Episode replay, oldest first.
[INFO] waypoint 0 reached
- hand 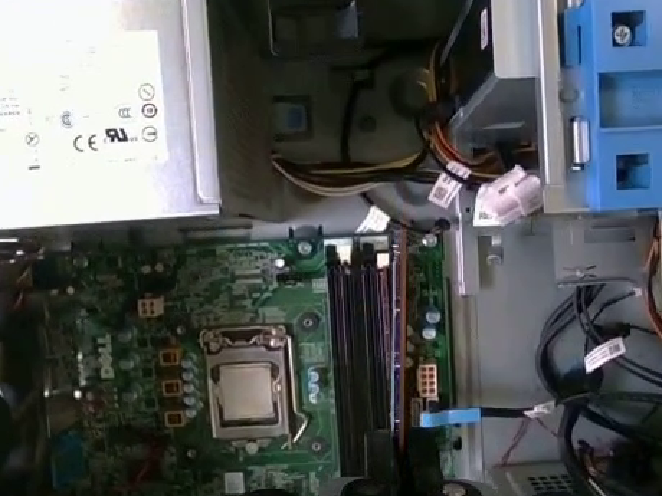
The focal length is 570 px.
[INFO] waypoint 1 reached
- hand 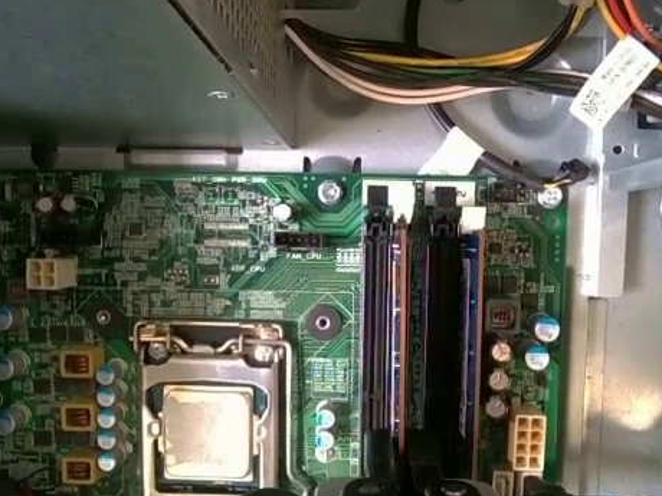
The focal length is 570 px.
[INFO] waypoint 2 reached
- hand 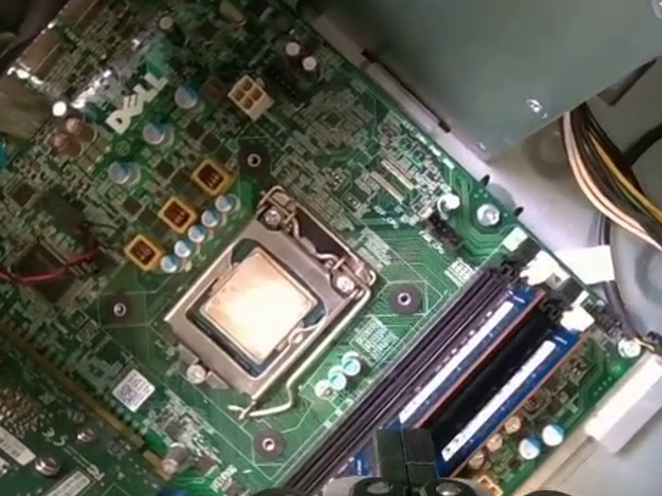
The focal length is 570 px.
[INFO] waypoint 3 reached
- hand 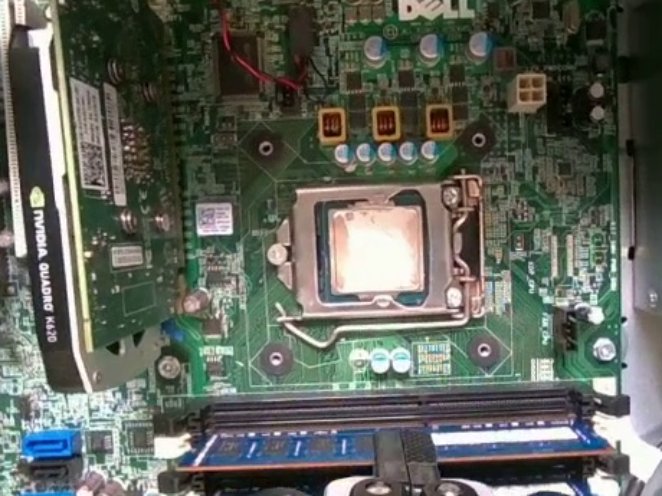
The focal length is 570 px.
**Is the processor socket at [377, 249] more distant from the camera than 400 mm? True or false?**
False

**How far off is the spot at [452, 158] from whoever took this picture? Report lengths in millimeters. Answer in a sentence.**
The depth is 201 mm.

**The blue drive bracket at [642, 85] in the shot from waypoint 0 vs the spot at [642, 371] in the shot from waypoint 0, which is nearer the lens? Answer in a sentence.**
Pretty sure it's the blue drive bracket at [642, 85] in the shot from waypoint 0.

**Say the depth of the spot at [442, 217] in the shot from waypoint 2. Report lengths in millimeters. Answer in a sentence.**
I'd say 208 mm.

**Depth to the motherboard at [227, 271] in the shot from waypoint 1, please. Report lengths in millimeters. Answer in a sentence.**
Its depth is about 193 mm.

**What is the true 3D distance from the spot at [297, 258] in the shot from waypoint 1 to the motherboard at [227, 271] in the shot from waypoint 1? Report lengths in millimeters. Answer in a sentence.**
I get 24 mm.

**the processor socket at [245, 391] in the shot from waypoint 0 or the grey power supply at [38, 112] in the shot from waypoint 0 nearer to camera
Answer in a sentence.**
The grey power supply is the nearer one.

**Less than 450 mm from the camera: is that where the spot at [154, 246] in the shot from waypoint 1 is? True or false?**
True

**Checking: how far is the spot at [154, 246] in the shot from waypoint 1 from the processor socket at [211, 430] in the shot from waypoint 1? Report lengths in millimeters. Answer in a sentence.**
That's roughly 65 mm.

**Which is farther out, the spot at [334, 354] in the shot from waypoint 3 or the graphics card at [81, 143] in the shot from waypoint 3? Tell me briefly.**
The spot at [334, 354] in the shot from waypoint 3.

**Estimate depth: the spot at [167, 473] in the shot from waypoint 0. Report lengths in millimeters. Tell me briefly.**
About 340 mm.

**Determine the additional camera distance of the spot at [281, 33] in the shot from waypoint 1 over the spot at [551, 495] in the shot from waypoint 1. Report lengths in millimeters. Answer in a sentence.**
The spot at [281, 33] in the shot from waypoint 1 sits 62 mm further back.

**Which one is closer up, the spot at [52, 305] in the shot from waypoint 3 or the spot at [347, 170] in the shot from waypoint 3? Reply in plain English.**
Looks like the spot at [52, 305] in the shot from waypoint 3.

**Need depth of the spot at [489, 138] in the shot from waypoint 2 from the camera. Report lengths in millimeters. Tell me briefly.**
Looks like 188 mm.

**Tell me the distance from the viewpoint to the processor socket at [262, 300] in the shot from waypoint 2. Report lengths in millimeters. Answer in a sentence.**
The depth is 207 mm.

